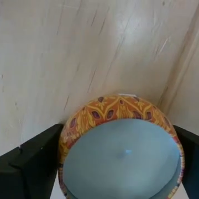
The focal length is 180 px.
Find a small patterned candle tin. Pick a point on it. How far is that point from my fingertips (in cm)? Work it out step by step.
Where the fingertips would meet: pixel (115, 132), depth ~ 11.0 cm
Small patterned candle tin: pixel (121, 146), depth ~ 8.1 cm
Forward = object depth - fingertip depth = 8.1 - 11.0 = -2.9 cm
Right of the fingertips ~ 0.0 cm
Down from the fingertips ~ 0.1 cm
Straight-line distance = sqrt(forward**2 + right**2 + down**2) = sqrt((-2.9)**2 + 0.0**2 + 0.1**2) = 2.9 cm
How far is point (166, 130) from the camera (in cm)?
7.4
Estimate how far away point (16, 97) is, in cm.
9.9
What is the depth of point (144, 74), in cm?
9.9
